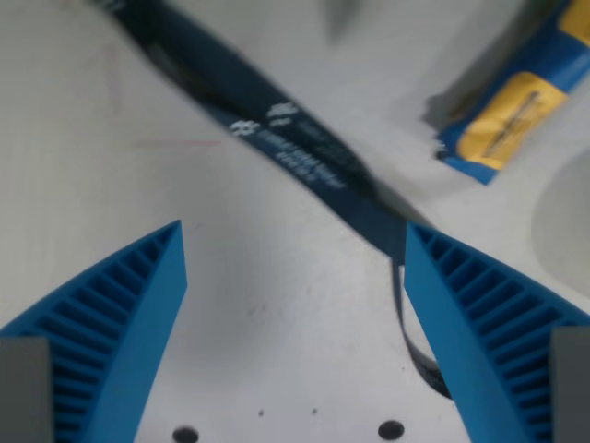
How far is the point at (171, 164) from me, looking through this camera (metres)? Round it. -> 0.30 metres
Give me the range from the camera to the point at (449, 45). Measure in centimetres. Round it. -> 28 centimetres
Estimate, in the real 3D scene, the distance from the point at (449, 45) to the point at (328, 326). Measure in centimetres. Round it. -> 18 centimetres
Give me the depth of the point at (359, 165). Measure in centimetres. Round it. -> 30 centimetres
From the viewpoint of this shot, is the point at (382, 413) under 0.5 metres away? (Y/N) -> Y
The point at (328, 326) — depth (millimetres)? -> 348 millimetres
